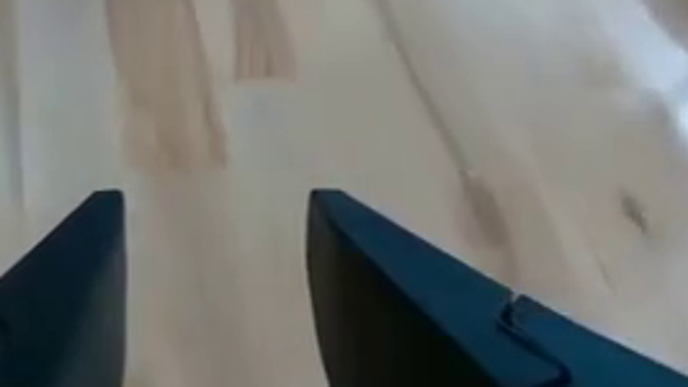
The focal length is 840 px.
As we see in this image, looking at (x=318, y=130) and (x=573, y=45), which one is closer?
(x=318, y=130)

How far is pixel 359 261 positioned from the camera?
0.292ft

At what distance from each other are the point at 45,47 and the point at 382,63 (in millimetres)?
160

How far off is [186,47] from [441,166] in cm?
12.6

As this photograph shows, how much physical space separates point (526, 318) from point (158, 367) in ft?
0.789

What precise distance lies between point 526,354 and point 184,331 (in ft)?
0.823

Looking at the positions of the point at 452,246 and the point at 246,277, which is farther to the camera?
the point at 452,246

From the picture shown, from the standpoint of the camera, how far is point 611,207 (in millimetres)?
396

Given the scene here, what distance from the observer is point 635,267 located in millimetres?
379

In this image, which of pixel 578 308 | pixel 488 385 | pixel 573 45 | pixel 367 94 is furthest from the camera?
pixel 573 45

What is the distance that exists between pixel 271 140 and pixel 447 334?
299 millimetres

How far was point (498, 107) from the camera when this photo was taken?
41.3 centimetres

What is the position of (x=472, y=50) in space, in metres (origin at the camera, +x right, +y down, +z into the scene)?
(0.062, -0.071, 0.432)

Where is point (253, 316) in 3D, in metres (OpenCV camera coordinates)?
(-0.034, 0.045, 0.320)

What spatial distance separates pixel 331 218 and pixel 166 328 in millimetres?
222

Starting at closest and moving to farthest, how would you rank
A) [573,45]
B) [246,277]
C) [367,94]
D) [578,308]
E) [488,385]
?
[488,385] → [246,277] → [578,308] → [367,94] → [573,45]

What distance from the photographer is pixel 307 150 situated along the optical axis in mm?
370

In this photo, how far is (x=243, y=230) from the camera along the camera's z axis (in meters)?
0.339

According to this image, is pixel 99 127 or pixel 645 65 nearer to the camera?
pixel 99 127

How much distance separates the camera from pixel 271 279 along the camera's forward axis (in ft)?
1.084

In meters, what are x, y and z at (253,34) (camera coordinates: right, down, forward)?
(-0.043, -0.076, 0.402)

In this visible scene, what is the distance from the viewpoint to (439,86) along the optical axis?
0.411 m

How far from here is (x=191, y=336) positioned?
30.9cm
